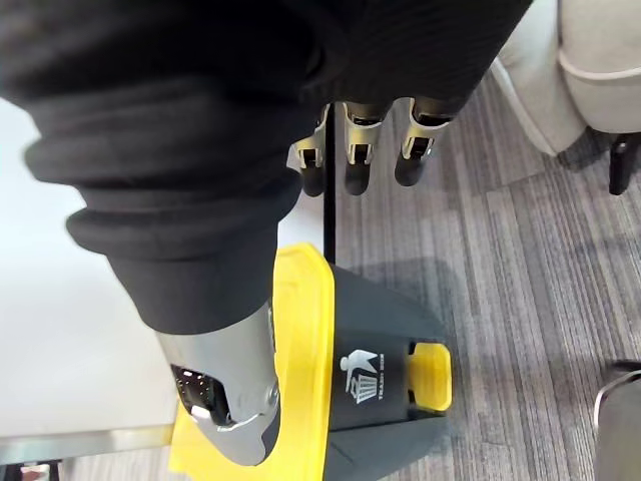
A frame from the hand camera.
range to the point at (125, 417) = 0.466m
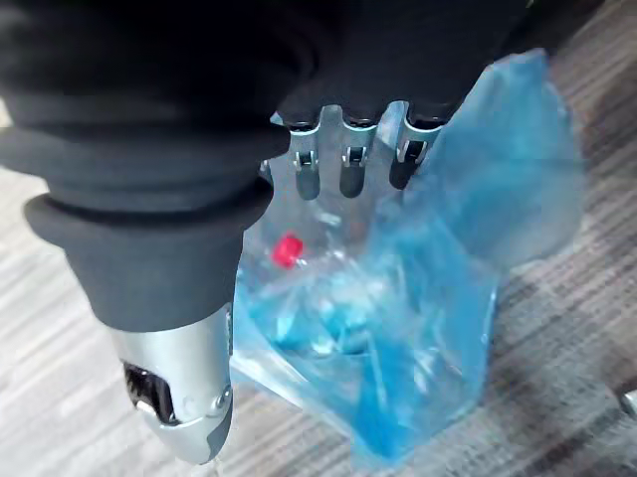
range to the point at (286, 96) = 0.064m
